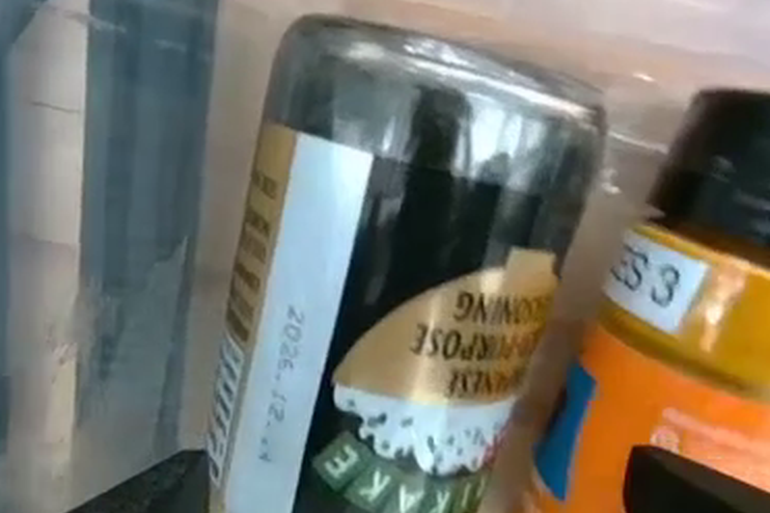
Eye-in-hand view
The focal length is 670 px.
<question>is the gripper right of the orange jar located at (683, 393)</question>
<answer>no</answer>
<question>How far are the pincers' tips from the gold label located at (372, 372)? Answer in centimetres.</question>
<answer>2 cm</answer>
